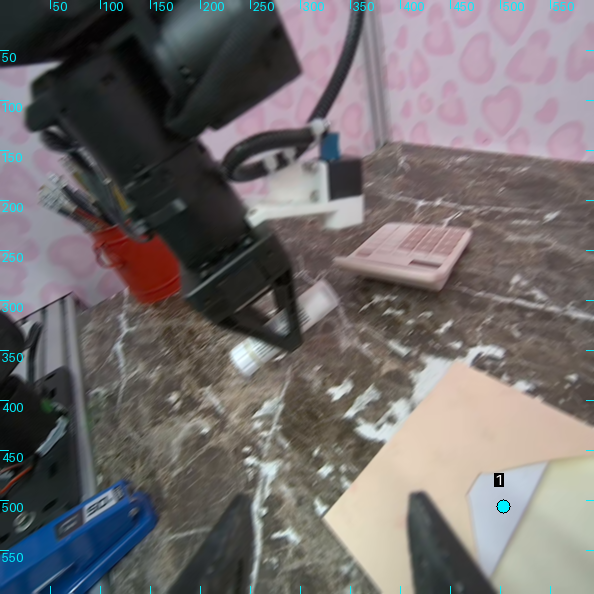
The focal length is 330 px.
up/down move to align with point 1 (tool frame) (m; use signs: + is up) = -0.11
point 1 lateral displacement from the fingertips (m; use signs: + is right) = 0.11
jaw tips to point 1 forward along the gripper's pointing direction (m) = 0.06
